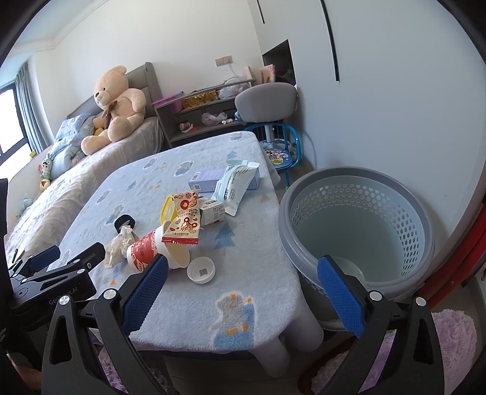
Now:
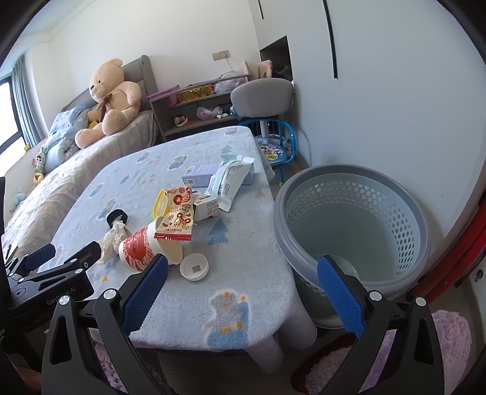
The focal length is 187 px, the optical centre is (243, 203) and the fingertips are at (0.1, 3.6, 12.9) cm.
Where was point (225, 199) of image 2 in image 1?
[231, 204]
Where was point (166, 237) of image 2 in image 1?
[173, 240]
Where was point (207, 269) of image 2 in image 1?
[214, 272]
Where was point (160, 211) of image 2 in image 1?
[168, 216]
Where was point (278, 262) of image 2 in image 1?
[283, 264]
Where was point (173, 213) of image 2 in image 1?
[180, 218]
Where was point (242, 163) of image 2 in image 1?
[247, 168]
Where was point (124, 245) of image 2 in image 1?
[132, 249]
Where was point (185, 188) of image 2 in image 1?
[191, 194]
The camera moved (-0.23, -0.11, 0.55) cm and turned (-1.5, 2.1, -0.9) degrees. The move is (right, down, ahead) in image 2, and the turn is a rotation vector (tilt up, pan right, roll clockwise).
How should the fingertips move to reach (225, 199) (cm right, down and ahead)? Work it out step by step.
Match in image 1: (231, 204)
Lens distortion: small
Without the rotation = (231, 204) rotated by (1.5, -2.1, 0.9) degrees = (224, 199)
Shift in x = 224 - 225 = -1 px, too small to triangulate
Depth ≈ 32.4 cm
Right of the camera = (x - centre x) × depth / focal length = (225 - 243) × 32.4 / 187 = -3.1 cm
Down from the camera = (y - centre y) × depth / focal length = (199 - 203) × 32.4 / 187 = -0.7 cm
From the fingertips = (right, down, depth) - fingertips = (-3.1, -0.7, 32.4) - (0.1, 3.6, 12.9) = (-3.2, -4.3, 19.5) cm
Between the fingers? no
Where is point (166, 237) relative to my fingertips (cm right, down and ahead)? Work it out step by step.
Match in image 1: (173, 240)
Lens distortion: small
Without the rotation = (173, 240) rotated by (1.5, -2.1, 0.9) degrees = (165, 234)
Shift in y = 234 - 237 = -3 px, too small to triangulate
Depth ≈ 21.3 cm
Right of the camera ≈ -9.5 cm
Down from the camera ≈ 4.1 cm
From the fingertips = (right, down, depth) - fingertips = (-9.5, 4.1, 21.3) - (0.1, 3.6, 12.9) = (-9.6, 0.5, 8.4) cm
Between the fingers? no
